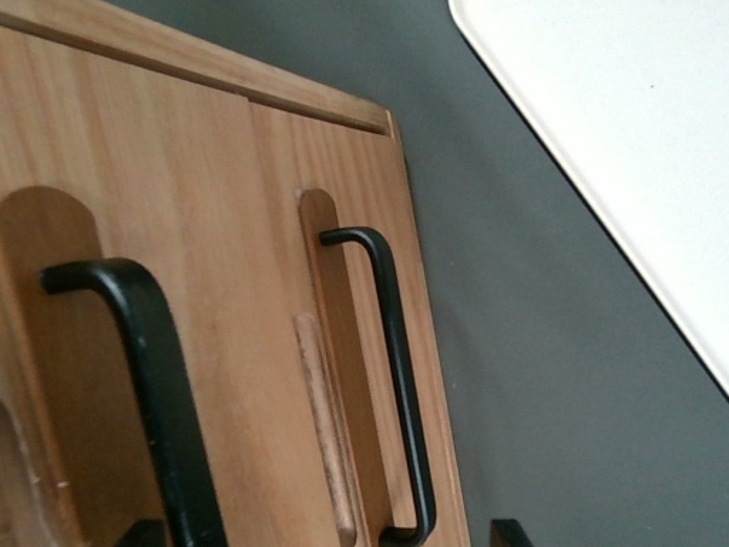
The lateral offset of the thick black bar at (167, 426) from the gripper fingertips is 1.5 in to the left.
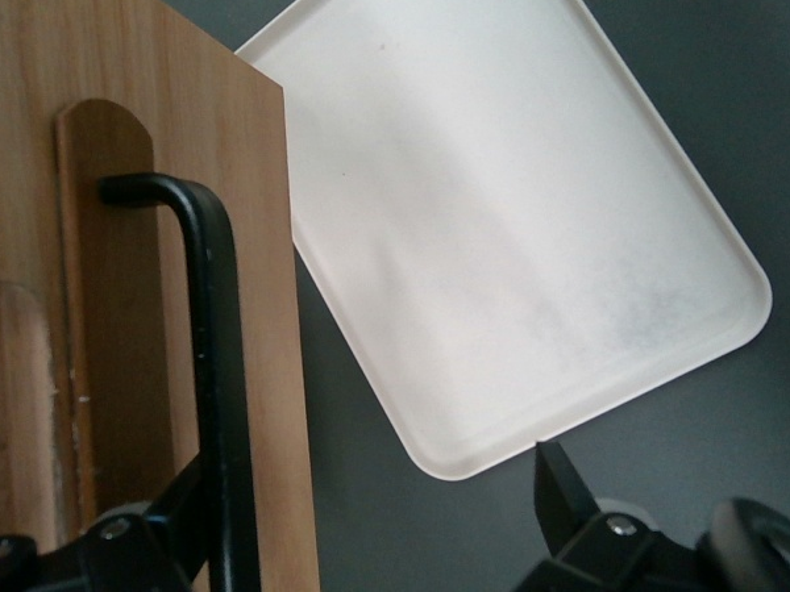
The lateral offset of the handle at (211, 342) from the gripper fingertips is 1.5 in to the left.
